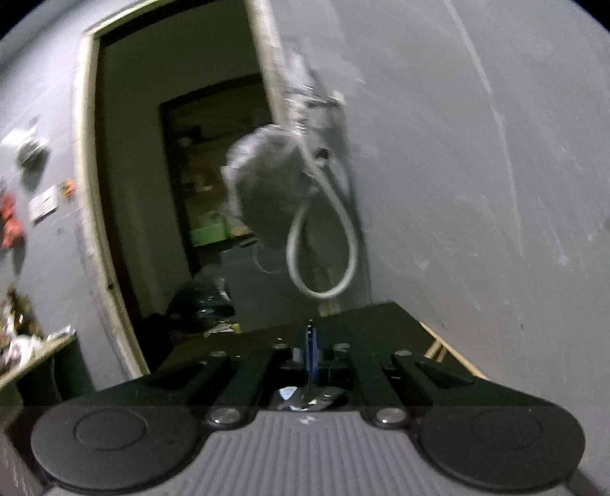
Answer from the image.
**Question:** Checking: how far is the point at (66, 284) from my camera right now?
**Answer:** About 75.8cm from the camera.

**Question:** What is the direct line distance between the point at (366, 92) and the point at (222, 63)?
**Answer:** Somewhere around 196.8cm.

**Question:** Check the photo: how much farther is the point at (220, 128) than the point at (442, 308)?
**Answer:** About 152.6cm.

